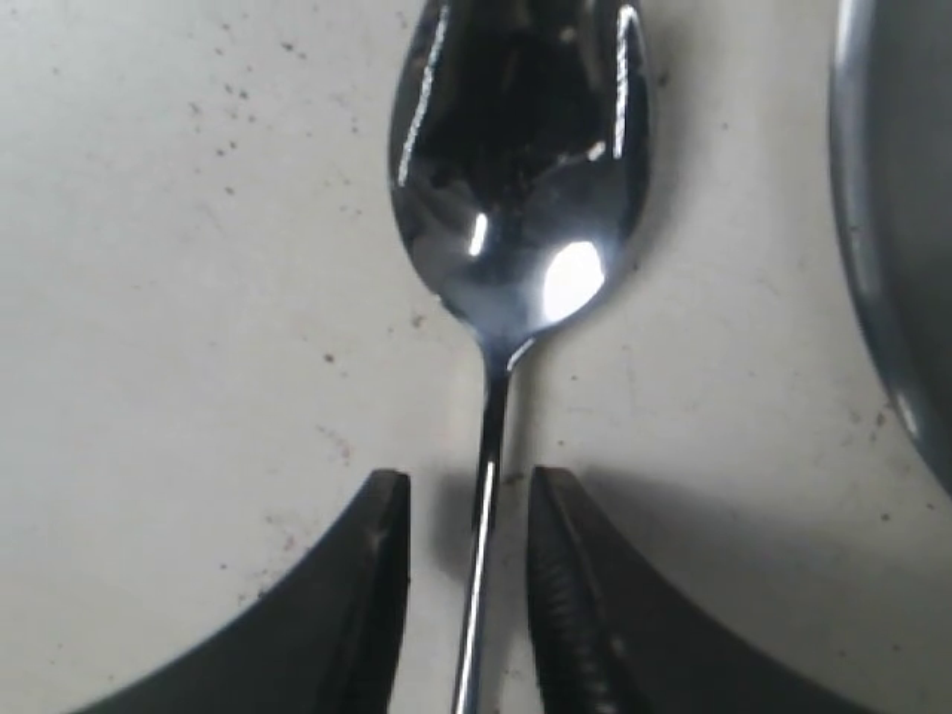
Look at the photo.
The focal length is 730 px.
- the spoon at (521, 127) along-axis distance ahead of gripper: 0.6cm
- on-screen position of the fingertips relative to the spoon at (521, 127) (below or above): below
